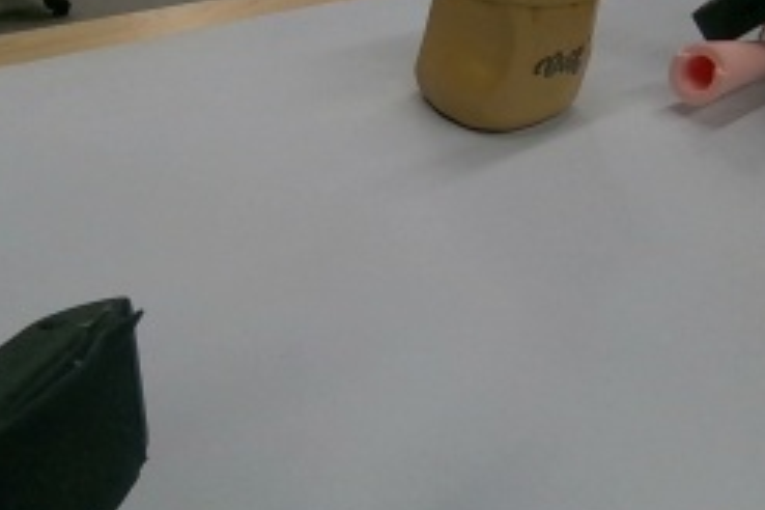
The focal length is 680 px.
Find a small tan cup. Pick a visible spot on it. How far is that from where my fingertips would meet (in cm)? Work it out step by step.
Where the fingertips would meet: at (452, 325), depth ≈ 11.4 cm
Small tan cup: at (511, 17), depth ≈ 28.6 cm
Forward = object depth − fingertip depth = 28.6 − 11.4 = 17.2 cm
Right of the fingertips ≈ 4.0 cm
Down from the fingertips ≈ -11.9 cm
Distance = √(forward² + right² + down²) = √(17.2² + 4.0² + (-11.9)²) = 21.3 cm
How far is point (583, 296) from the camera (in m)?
0.24
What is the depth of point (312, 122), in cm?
31.7
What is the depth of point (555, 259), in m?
0.25
